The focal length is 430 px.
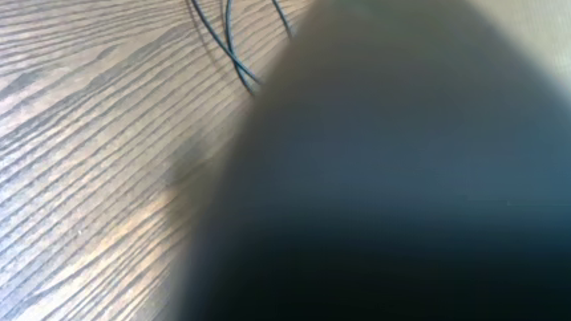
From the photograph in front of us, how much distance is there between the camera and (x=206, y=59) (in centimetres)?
46.2

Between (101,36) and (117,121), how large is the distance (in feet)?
0.23

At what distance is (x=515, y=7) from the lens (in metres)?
0.81

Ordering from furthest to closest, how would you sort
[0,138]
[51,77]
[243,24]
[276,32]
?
1. [276,32]
2. [243,24]
3. [51,77]
4. [0,138]

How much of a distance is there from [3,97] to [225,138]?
0.20 meters

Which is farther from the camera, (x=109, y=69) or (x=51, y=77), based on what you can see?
(x=109, y=69)

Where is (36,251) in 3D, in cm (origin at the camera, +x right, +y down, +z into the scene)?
(-15.1, 5.5, 28.6)

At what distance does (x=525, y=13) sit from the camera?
0.81 meters

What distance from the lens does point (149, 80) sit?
39.1cm

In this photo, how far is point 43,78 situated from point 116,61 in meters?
0.06

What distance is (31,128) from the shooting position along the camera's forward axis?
300 mm

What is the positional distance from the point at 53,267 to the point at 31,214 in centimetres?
3.6

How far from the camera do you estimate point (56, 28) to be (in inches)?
13.03

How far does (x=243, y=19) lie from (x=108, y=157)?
27.4cm

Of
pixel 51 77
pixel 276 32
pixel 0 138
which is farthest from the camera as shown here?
pixel 276 32

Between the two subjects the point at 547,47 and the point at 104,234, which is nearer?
the point at 104,234

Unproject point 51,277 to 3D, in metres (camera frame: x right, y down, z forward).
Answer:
(-0.143, 0.072, 0.288)

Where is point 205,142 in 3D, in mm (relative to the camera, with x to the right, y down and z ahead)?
(-76, -18, 431)

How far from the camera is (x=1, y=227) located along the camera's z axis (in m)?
0.27

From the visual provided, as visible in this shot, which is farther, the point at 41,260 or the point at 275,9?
the point at 275,9

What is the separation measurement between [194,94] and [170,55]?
1.69 inches

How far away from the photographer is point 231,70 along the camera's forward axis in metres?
0.49

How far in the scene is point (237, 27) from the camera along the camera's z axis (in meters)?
0.52
